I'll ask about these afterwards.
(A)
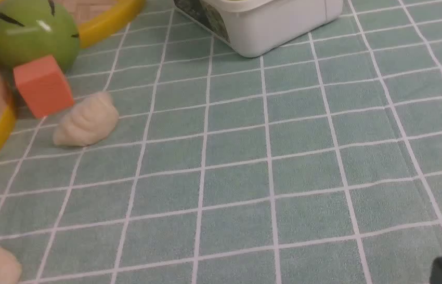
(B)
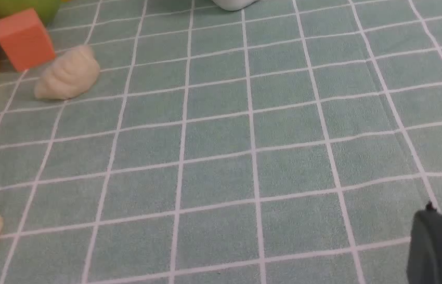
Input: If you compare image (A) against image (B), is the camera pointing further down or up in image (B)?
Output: down
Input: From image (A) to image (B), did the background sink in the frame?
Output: no
